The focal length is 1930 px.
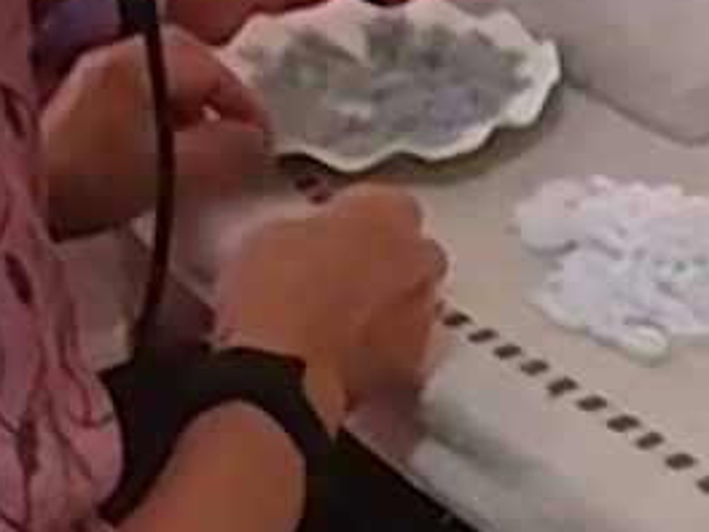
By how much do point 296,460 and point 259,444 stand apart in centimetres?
2.2

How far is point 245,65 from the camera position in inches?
35.89

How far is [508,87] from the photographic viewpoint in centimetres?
88.0

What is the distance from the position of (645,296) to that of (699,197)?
6.6cm

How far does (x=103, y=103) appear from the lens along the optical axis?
0.791 metres

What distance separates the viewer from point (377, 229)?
2.283 ft

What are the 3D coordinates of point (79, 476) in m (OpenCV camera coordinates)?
(-0.063, 0.049, 0.452)

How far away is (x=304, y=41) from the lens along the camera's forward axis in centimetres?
93.6

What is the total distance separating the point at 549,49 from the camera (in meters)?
0.916

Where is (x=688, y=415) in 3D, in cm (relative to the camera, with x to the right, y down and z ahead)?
(12.2, 5.4, 69.8)

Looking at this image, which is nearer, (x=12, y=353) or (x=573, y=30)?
(x=12, y=353)

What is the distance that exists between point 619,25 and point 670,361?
0.672ft

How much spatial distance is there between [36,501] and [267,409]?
184mm

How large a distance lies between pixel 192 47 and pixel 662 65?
0.205m

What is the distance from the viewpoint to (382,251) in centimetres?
69.4

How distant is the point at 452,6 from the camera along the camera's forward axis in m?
0.950

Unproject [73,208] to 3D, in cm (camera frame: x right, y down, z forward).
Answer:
(-11.1, -2.3, 78.3)

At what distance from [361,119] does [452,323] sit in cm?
17.1

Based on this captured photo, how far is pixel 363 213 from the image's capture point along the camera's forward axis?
2.292 ft
